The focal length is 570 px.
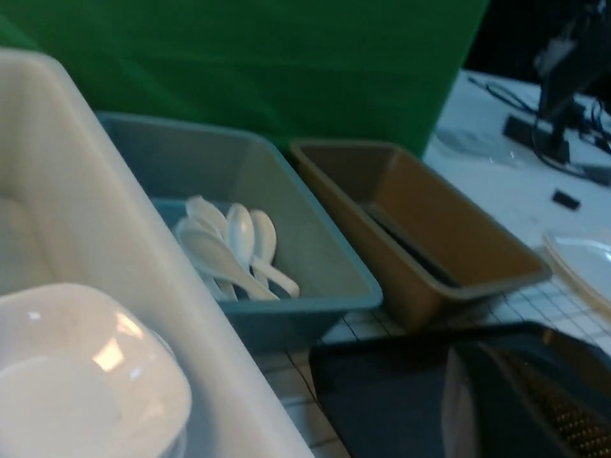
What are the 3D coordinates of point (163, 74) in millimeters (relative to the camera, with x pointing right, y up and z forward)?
(-157, 172, 633)

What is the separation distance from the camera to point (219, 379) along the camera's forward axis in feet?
1.054

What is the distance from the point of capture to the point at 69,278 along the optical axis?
1.638 ft

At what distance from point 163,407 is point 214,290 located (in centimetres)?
25.2

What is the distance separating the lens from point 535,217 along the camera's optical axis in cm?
110.4

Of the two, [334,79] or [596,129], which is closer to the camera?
[334,79]

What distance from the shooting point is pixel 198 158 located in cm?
69.0

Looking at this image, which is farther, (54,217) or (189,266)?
(54,217)

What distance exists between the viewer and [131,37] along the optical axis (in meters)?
0.592

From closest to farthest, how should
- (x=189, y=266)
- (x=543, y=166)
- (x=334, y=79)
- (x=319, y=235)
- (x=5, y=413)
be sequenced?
(x=5, y=413) < (x=189, y=266) < (x=319, y=235) < (x=334, y=79) < (x=543, y=166)

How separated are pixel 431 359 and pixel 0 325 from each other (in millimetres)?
453

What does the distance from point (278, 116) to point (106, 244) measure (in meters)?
0.369

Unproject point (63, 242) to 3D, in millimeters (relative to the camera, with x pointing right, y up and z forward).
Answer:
(-217, -12, 507)

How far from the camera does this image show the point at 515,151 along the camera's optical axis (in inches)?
55.41

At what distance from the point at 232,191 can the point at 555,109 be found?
0.981m

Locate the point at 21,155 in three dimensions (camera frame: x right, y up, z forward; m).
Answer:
(-0.280, 0.073, 0.559)

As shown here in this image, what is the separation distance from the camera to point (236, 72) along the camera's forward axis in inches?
26.64

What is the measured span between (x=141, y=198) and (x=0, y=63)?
221 millimetres

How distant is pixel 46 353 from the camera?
325mm

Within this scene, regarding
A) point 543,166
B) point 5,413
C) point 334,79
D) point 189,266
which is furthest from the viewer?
point 543,166

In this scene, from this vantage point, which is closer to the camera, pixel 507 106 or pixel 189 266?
pixel 189 266

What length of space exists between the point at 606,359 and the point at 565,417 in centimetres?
72.9

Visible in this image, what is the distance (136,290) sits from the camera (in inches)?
15.62
